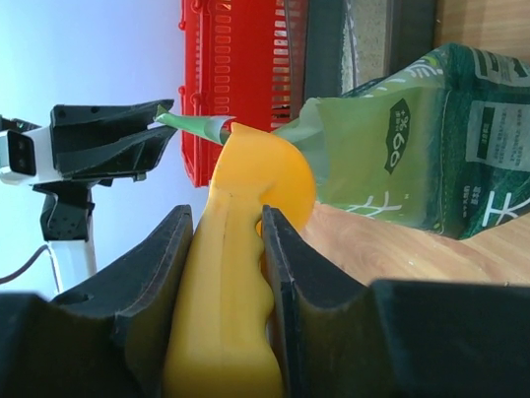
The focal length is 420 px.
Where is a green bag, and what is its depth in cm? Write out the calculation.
Location: (471, 141)
Endpoints: (429, 53), (489, 226)
Span in the image = sqrt((489 - 429)^2 + (226 - 53)^2) = 183 px
Real span: about 13.0 cm
Distance = focal length * real span / span in the image = 420 * 13.0 / 183 = 29.8 cm
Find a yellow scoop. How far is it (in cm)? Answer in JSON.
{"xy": [222, 364], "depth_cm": 7.5}
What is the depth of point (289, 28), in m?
0.675
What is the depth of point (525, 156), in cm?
28.1
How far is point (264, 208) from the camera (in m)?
0.132
